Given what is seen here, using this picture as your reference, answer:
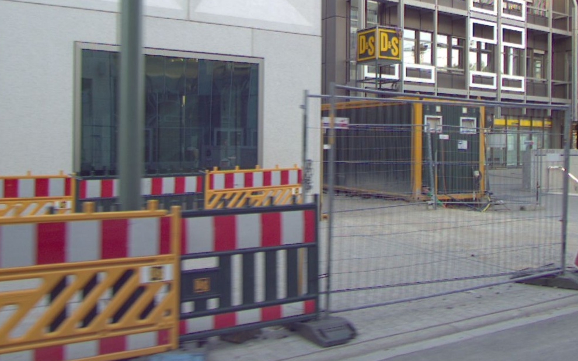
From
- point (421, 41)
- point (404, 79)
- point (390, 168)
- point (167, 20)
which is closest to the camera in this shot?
point (167, 20)

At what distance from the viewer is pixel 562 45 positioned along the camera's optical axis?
119 ft

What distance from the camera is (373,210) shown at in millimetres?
13121

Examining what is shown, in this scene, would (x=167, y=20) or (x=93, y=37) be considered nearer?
(x=93, y=37)

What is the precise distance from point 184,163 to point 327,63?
61.1ft

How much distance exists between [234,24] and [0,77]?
411cm

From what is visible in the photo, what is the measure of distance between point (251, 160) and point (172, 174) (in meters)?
1.57

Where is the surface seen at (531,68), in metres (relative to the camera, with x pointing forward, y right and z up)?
(38.17, 15.82, 7.11)

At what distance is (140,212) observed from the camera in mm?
3792

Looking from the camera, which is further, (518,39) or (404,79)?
(518,39)

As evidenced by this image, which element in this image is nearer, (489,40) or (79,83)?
(79,83)

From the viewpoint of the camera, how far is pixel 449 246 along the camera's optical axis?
903cm

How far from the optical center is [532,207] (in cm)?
1494

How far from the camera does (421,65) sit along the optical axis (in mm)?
30278

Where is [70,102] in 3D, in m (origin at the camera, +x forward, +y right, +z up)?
(8.97, -3.50, 1.21)

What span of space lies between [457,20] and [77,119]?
2709 cm

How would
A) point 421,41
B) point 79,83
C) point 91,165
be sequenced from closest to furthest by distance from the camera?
point 91,165, point 79,83, point 421,41

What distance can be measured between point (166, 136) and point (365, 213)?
16.8 feet

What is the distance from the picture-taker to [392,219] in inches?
449

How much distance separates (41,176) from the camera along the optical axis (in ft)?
26.0

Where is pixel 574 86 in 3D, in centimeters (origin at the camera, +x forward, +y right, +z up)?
(3591, 1744, 560)

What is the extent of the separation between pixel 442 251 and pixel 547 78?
3263 centimetres

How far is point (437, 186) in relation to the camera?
15524 millimetres
